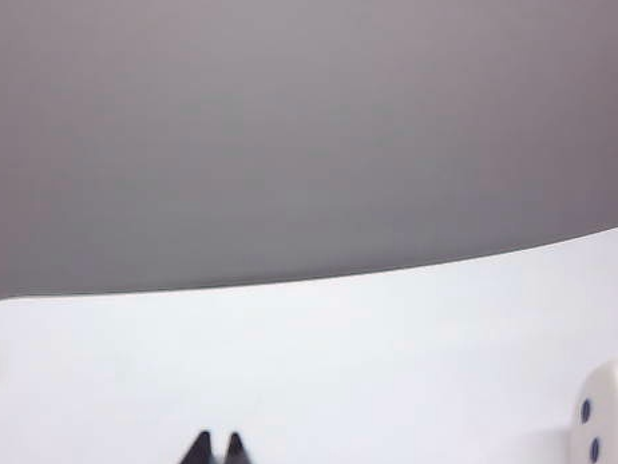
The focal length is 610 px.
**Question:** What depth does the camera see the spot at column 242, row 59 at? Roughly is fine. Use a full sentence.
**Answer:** The distance from the camera to the spot at column 242, row 59 is 750 mm.

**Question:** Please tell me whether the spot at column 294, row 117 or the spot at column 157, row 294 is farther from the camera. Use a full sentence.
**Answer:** Ranking the spot at column 294, row 117 and the spot at column 157, row 294 by depth, the farther comes out as the spot at column 294, row 117.

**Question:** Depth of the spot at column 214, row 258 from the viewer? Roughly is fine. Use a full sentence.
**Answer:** The estimated depth of the spot at column 214, row 258 from the camera is 907 mm.

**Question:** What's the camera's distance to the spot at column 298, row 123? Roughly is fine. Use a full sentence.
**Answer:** The z-distance from the camera to the spot at column 298, row 123 is 825 mm.

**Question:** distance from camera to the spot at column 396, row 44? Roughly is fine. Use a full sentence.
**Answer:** Seen from the camera, the spot at column 396, row 44 lies at a depth of 807 mm.

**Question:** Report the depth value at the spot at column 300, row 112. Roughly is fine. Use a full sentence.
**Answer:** In camera coordinates, the spot at column 300, row 112 has a depth of 816 mm.

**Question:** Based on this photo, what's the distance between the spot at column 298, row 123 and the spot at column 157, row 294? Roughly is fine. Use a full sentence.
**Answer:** As the crow flies, the spot at column 298, row 123 to the spot at column 157, row 294 is 402 mm.

